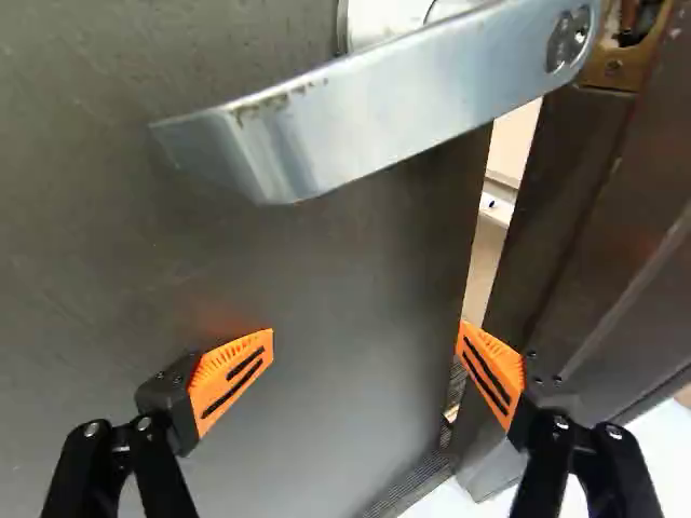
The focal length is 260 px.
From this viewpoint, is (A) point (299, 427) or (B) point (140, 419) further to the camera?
(A) point (299, 427)

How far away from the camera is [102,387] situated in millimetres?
170

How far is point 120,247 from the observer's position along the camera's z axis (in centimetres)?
14.4

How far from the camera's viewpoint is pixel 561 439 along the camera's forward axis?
3.72 inches

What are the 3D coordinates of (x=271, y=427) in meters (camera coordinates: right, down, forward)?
(-0.090, 0.170, 0.274)

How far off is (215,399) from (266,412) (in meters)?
0.174

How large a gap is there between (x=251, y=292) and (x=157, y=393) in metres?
0.104

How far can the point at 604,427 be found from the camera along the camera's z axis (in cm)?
10.0

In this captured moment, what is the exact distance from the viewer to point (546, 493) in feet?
0.256

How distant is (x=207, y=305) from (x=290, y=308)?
0.217ft

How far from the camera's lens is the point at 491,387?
0.137 meters

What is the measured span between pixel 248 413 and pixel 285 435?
0.170 ft

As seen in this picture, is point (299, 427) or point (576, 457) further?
point (299, 427)

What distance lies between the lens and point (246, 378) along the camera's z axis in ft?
0.514

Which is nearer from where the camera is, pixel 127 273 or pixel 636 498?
pixel 636 498

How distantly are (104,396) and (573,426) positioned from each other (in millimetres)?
269

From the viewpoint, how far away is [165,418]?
10.2cm

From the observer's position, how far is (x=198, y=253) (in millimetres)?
143

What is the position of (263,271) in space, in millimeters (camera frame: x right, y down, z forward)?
(-71, 1, 201)

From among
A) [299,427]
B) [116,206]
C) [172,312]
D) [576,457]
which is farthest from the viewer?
[299,427]

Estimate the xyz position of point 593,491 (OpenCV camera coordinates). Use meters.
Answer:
(0.090, 0.083, 0.092)

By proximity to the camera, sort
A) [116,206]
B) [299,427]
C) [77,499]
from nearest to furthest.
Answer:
[77,499] → [116,206] → [299,427]

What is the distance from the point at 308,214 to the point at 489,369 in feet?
0.513
